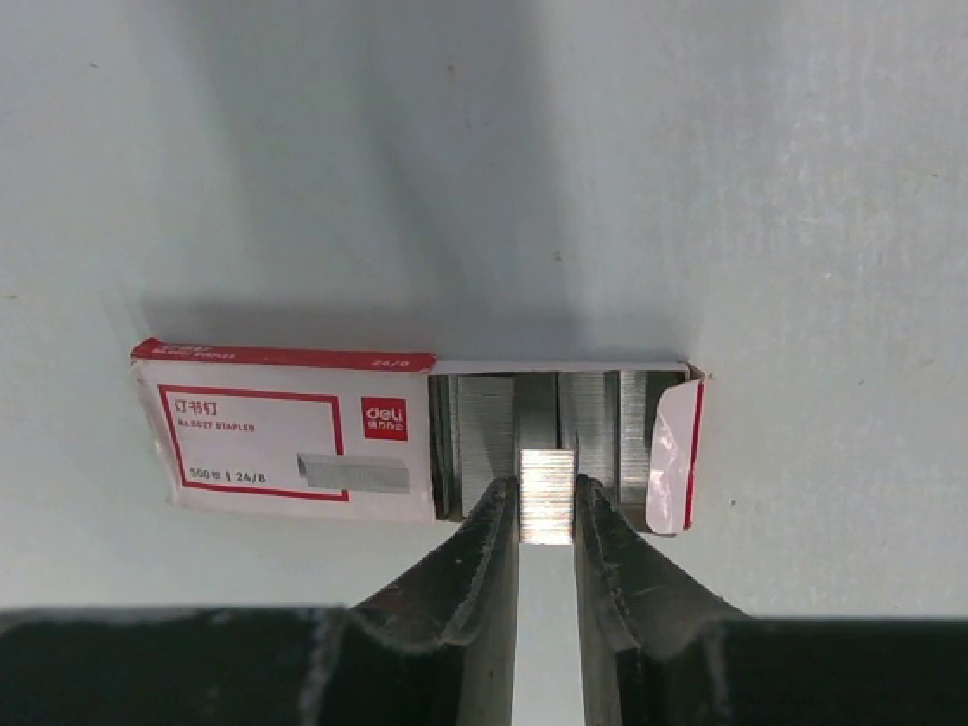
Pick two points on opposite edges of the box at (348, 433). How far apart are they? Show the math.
True size ≈ 12.6 cm
Edges: (151, 425), (697, 449)
Size in the image = √((697 - 151)² + (449 - 425)²) = 547 px
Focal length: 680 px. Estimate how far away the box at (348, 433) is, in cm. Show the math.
Depth = focal length · true size / size in the image = 680 · 12.6 / 547 = 15.7 cm
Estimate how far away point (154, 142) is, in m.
0.140
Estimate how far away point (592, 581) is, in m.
0.093
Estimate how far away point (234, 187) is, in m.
0.143
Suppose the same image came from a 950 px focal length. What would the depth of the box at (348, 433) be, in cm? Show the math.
Depth = focal length · true size / size in the image = 950 · 12.6 / 547 = 21.9 cm
